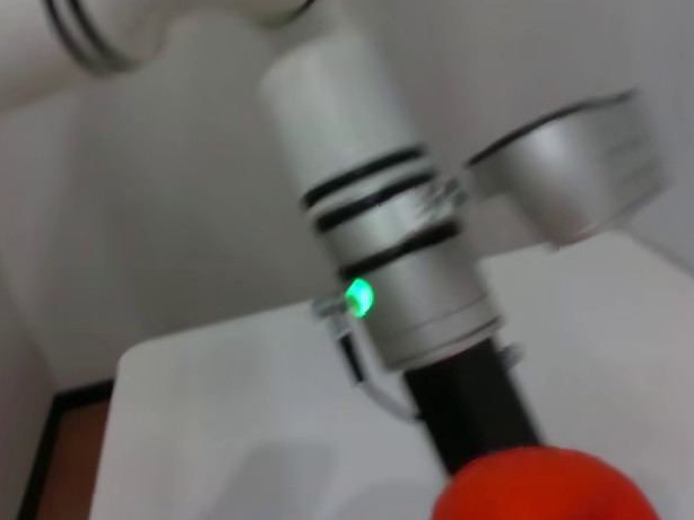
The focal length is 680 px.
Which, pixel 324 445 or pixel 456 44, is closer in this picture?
pixel 324 445

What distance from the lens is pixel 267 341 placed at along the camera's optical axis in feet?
2.265

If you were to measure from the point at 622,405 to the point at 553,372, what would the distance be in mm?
64

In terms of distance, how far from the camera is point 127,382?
0.669 metres

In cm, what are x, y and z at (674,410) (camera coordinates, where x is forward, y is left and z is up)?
(50.4, -23.9, -11.0)

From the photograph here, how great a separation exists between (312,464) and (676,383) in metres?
0.286

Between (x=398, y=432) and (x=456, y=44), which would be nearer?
(x=398, y=432)

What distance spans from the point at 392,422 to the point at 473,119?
48.1cm

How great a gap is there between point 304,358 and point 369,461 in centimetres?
16.1

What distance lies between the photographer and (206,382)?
644mm

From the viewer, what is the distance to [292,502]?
1.600 ft

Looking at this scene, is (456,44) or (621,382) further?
(456,44)

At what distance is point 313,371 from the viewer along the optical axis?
629mm

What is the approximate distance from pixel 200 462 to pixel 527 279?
0.374m

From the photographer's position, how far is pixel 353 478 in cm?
49.8

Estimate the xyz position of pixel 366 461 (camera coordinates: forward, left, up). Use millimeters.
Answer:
(512, -15, -151)

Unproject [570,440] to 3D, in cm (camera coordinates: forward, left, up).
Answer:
(49.6, -16.1, -13.0)

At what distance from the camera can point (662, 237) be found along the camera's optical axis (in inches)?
26.71

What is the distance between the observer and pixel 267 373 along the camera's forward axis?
64.0 centimetres

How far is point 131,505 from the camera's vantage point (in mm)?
515

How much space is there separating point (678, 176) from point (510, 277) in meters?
0.186
